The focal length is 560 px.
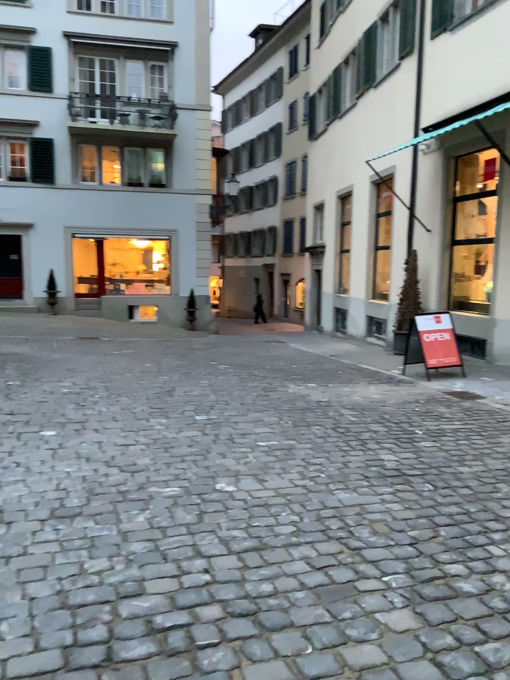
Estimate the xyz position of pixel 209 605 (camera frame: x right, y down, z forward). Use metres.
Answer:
(-0.17, 1.06, 2.20)

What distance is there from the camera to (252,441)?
4527mm

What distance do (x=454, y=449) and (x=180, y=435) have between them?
86.0 inches

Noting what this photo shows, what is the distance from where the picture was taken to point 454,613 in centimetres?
224

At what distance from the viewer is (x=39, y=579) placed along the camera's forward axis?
2.33 m

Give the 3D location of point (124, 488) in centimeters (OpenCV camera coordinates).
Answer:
(-77, 94, 338)

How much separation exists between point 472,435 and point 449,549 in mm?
2296

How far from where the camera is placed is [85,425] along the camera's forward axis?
4.71m

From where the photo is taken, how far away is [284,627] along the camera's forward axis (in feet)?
6.88

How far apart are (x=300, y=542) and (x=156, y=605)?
86cm

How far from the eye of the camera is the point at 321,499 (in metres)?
3.37

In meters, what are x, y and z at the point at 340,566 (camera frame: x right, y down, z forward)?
(0.39, 1.06, 2.56)

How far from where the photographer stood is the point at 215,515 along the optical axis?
3068 millimetres

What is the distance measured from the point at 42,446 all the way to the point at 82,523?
1383 millimetres

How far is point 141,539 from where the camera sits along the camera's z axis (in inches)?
108

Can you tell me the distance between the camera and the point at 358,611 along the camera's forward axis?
2.22 meters
